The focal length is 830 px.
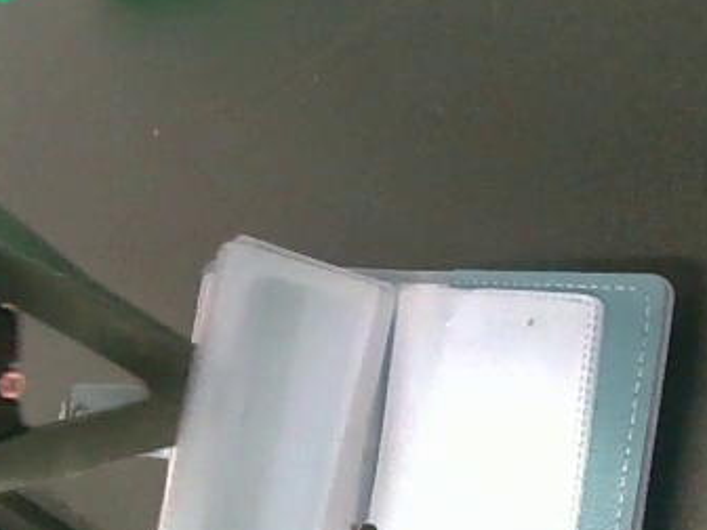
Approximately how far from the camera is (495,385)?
175mm

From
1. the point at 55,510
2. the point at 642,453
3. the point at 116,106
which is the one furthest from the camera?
the point at 116,106

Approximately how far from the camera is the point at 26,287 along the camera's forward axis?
17.5 centimetres

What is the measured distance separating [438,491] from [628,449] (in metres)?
0.05

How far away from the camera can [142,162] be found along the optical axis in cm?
31.2

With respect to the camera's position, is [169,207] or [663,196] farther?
[169,207]

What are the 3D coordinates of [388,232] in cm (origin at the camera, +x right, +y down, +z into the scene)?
(1.0, -0.9, 22.0)

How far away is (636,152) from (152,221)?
18.1 centimetres

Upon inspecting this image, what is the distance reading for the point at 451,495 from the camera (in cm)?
17.7

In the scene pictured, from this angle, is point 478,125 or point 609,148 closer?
point 609,148

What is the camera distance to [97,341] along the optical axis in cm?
17.0

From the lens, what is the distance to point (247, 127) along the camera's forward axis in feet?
0.90

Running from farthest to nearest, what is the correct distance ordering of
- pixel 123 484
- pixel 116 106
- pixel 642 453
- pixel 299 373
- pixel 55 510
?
pixel 116 106
pixel 55 510
pixel 123 484
pixel 299 373
pixel 642 453

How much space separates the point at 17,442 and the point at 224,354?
0.178 feet

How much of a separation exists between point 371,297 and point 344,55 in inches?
3.53

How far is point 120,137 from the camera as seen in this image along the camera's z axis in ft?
1.07

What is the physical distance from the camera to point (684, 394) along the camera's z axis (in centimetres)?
15.5

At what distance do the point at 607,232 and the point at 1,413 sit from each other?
13.9cm

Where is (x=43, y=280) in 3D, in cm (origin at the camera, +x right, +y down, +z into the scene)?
(-6.1, 0.3, 17.4)

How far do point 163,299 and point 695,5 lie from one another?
0.628 feet

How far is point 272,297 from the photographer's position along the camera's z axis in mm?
165

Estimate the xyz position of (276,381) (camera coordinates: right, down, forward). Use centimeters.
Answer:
(-1.5, 2.3, 16.7)

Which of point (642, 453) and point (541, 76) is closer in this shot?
point (642, 453)
